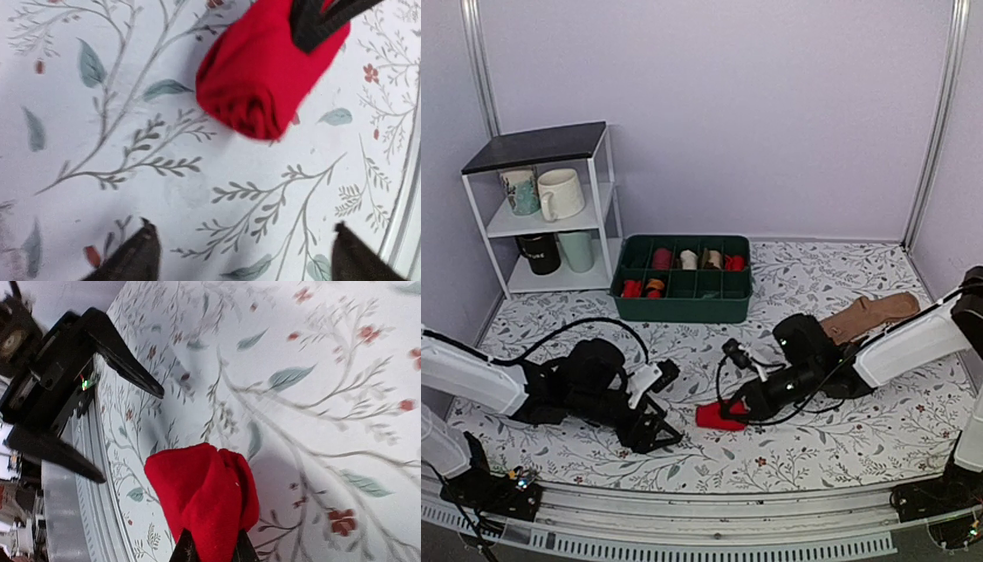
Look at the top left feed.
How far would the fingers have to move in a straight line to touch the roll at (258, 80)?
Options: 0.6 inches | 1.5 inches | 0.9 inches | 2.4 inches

2.4 inches

